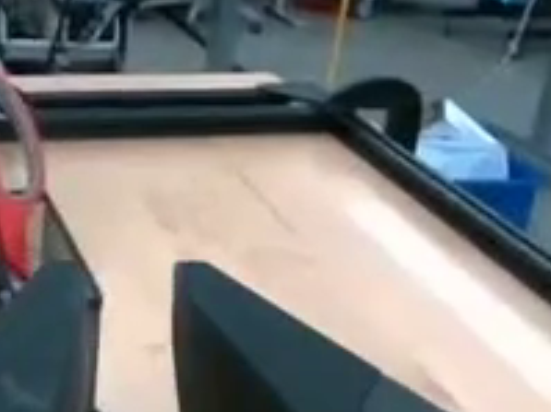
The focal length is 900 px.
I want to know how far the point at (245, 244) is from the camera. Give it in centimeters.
Depth: 61.0 cm.
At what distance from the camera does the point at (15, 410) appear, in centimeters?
The camera is 6.6 cm from the point at (15, 410).
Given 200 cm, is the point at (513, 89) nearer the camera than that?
no
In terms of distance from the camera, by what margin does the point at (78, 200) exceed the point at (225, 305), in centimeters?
54.2 cm more distance.
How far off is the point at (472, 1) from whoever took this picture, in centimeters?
Maybe 493.2 cm.
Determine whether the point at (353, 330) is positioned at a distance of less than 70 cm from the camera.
yes
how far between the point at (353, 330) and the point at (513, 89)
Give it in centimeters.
roughly 339.2 cm
